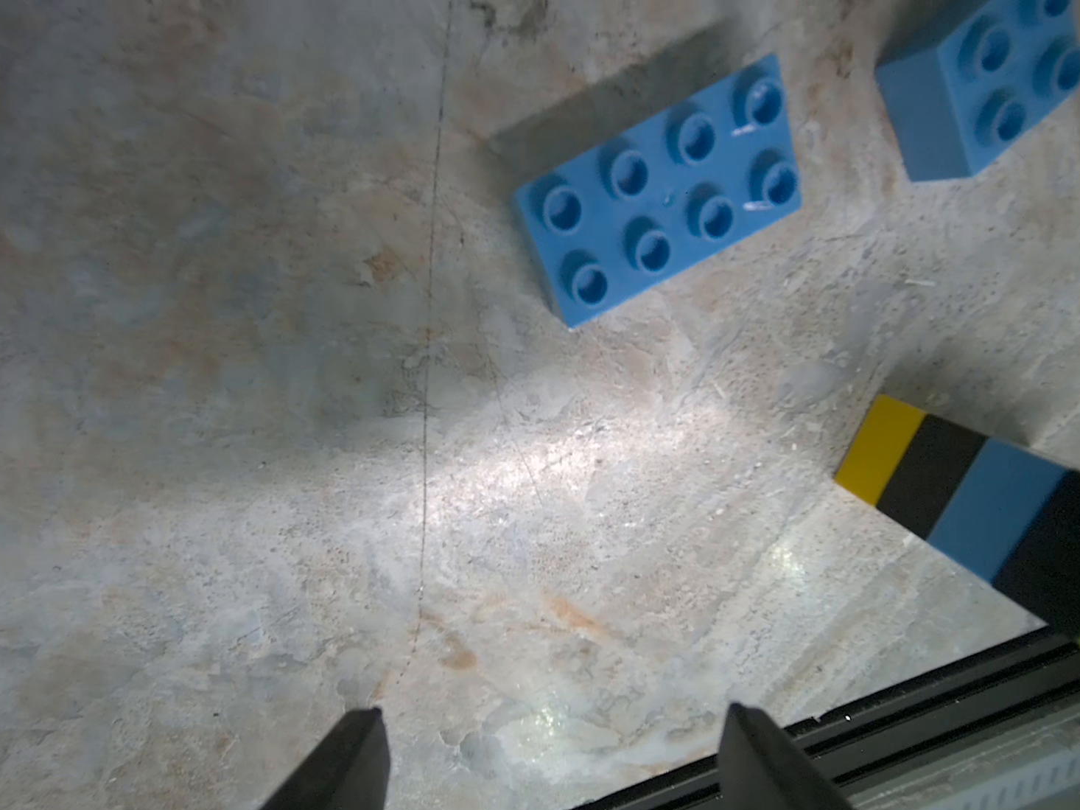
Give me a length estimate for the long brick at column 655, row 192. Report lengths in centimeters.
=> about 6.4 centimeters
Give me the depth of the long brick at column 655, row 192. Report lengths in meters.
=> about 0.112 meters
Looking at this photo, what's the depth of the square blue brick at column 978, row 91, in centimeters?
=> about 11.7 centimeters
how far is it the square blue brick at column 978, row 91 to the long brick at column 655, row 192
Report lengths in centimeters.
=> about 8.2 centimeters
